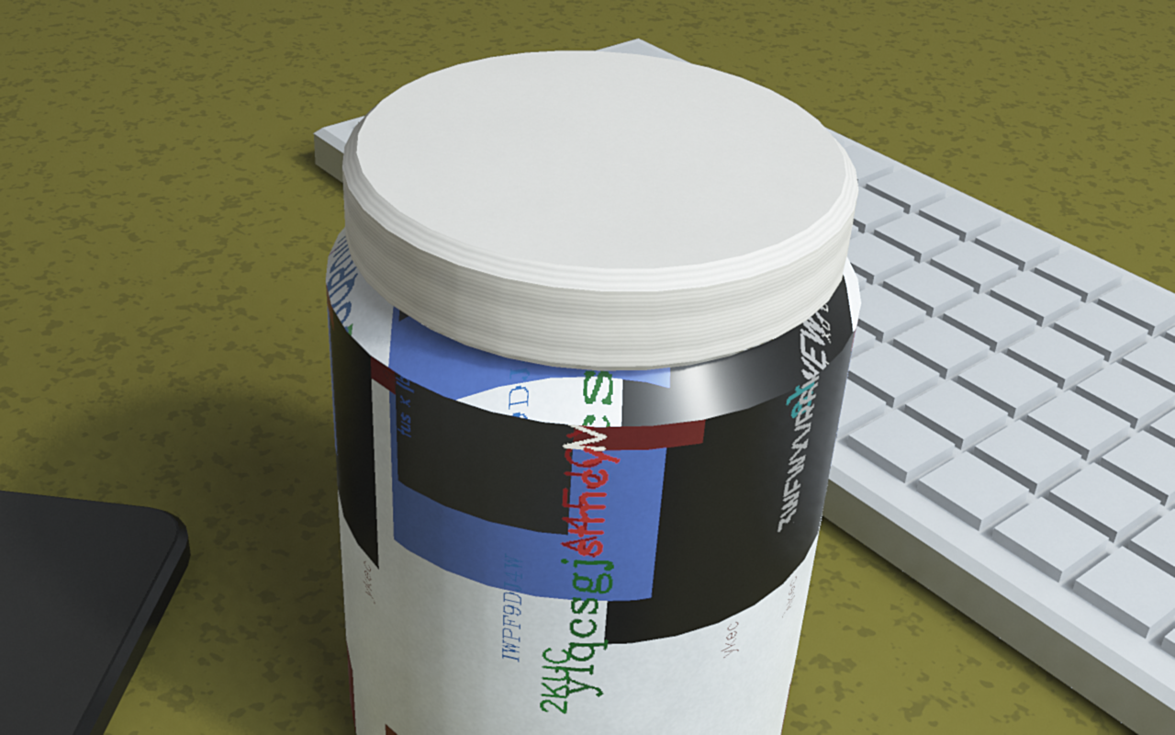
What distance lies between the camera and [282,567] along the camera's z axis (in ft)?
0.97

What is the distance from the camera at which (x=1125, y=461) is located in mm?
310

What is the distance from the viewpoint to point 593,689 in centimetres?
21.1

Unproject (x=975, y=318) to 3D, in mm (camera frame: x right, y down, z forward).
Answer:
(94, -12, 355)

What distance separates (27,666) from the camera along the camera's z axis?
10.16 inches

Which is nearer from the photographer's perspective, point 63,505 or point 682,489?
point 682,489

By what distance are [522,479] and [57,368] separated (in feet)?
0.65

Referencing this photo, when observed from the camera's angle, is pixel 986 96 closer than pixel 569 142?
No

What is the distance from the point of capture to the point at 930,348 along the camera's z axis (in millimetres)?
343

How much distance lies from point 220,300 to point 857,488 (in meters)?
0.17

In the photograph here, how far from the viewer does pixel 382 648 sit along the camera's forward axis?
225 mm

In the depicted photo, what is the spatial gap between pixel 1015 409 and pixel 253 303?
190 millimetres

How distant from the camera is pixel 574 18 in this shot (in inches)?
21.70

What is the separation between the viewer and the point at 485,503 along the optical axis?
19.4cm

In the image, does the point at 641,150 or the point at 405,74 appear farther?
the point at 405,74

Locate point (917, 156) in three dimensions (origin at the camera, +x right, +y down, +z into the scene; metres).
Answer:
(0.106, -0.067, 0.467)

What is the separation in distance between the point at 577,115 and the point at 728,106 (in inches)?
0.91
